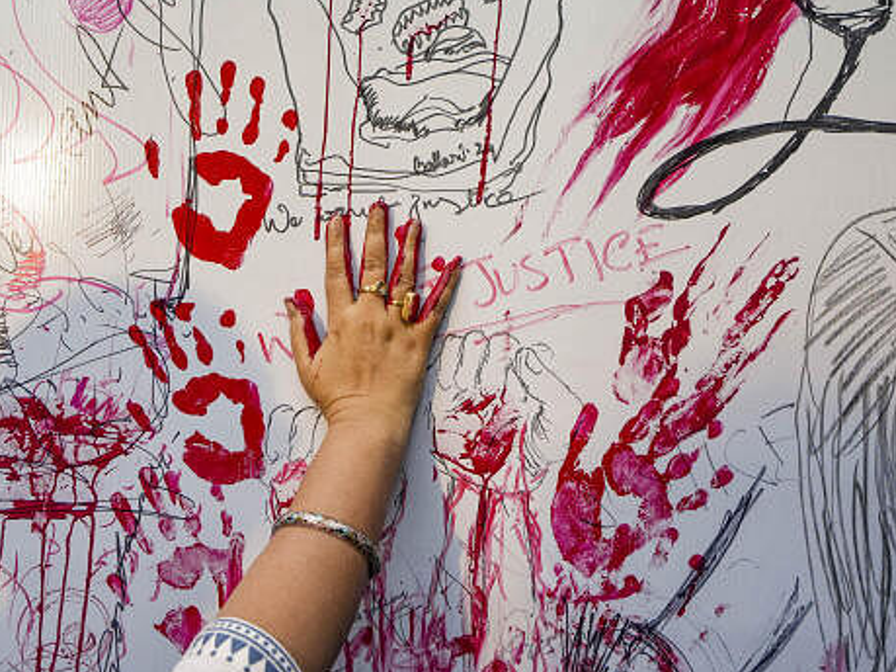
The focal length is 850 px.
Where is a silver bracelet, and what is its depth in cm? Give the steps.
Position in the image: (334, 532)
Edge pixels: (284, 512), (379, 555)
Size in pixels = sqrt((379 - 284)**2 + (555 - 512)**2) = 104 px
Real size ~ 6.8 cm
Distance from the camera = focal length * real size / size in pixels = 850 * 6.8 / 104 = 55.6 cm
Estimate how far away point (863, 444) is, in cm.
64.8
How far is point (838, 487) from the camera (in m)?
0.647
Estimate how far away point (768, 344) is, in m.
0.657
